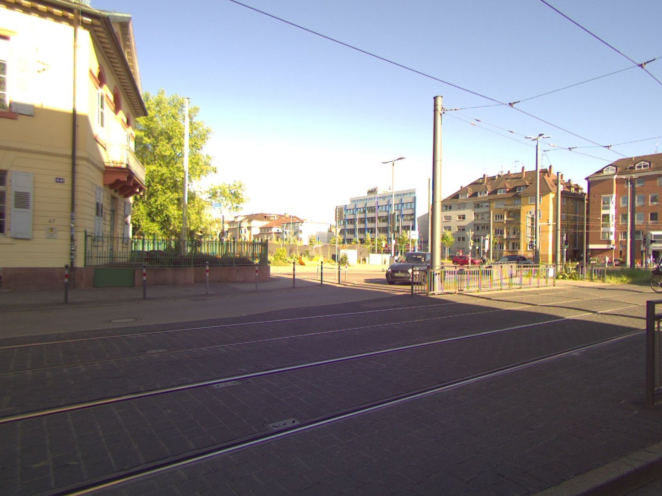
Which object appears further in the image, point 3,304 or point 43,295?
point 43,295

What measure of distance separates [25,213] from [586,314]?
1597 cm

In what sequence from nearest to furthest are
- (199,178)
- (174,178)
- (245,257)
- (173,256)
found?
1. (173,256)
2. (245,257)
3. (199,178)
4. (174,178)

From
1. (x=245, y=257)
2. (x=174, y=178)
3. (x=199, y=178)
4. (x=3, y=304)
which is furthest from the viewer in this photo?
(x=174, y=178)

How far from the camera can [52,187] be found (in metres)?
13.2

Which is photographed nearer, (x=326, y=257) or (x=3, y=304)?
(x=3, y=304)

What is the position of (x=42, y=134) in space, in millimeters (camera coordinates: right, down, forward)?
(-9369, -3553, 12992)

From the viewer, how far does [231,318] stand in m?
7.90

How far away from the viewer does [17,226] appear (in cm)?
1260

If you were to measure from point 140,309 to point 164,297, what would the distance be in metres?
2.41

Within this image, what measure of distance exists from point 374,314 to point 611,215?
9046 centimetres

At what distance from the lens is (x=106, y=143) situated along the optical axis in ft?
52.6

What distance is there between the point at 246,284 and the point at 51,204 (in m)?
6.95

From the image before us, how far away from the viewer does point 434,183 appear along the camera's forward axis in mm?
13886

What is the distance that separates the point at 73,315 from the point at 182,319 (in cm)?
256

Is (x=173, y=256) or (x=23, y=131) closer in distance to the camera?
(x=23, y=131)

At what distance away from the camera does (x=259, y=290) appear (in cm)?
1422

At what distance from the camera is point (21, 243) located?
12696 millimetres

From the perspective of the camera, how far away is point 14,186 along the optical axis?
1251 cm

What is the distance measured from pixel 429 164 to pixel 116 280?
38.3 ft

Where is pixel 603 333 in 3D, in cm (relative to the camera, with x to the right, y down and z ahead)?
(480, 145, 740)

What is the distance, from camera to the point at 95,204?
51.7 feet

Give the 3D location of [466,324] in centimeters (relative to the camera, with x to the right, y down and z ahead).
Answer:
(254, 138, 784)
